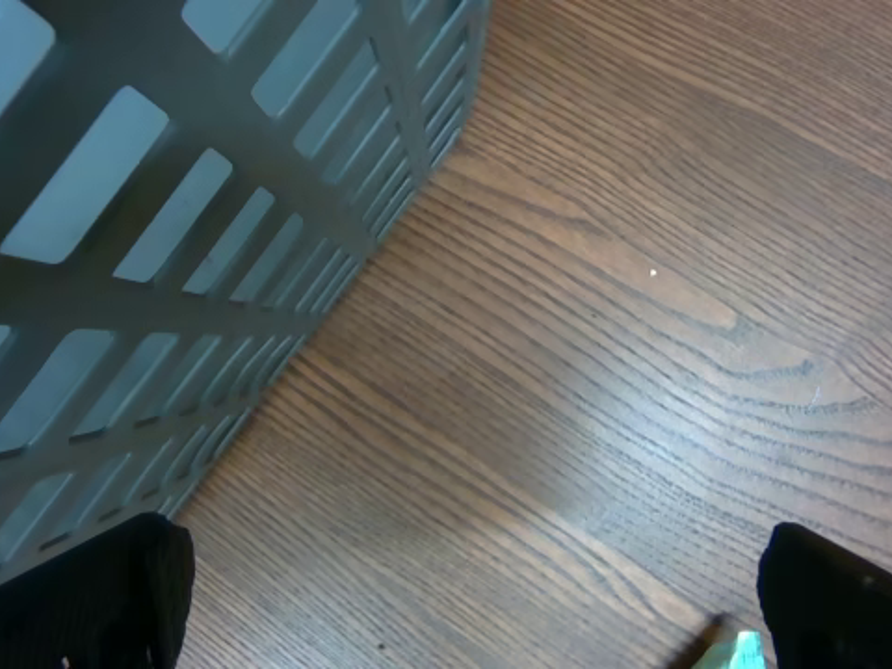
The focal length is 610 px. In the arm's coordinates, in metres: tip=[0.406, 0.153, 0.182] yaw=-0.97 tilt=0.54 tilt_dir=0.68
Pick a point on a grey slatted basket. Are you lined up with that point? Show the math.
Grey slatted basket: at (114, 223)
Going straight down, the gripper lands at: (485, 443)
Gap right in the image: about -0.060 m
Gap up in the image: about 0.053 m
Image right, in the arm's axes = (cos(yaw), sin(yaw)) = (cos(-0.97), sin(-0.97)) = (0.565, -0.825)
Image up, in the arm's axes = (-sin(yaw), cos(yaw)) = (0.825, 0.565)
Move = gap right * image right + gap up * image up = -0.060 * (0.565, -0.825) + 0.053 * (0.825, 0.565) = (0.010, 0.079) m
New position = tip + move = (0.406, 0.153) + (0.010, 0.079) = (0.416, 0.232) m
Distance to move = sqrt(0.010^2 + 0.079^2) = 0.080 m
Lined up (within 0.02 m)? 0.080 >= 0.02, so no
